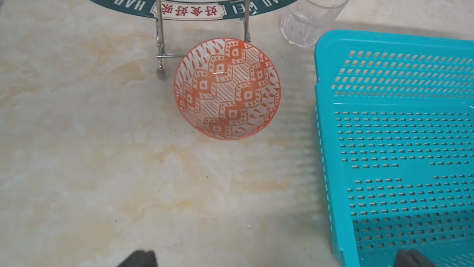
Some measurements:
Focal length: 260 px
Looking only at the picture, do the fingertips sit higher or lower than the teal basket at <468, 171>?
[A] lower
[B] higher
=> A
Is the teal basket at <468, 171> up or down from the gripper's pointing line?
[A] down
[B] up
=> A
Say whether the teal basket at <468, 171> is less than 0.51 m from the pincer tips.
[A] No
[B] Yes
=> B
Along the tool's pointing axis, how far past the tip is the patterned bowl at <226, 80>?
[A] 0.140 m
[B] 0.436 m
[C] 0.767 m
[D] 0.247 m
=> D
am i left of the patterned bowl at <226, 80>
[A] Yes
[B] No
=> B
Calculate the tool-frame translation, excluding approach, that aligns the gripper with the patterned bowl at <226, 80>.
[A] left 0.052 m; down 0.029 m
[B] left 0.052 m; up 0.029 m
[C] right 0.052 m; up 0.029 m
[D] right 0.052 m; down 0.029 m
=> A
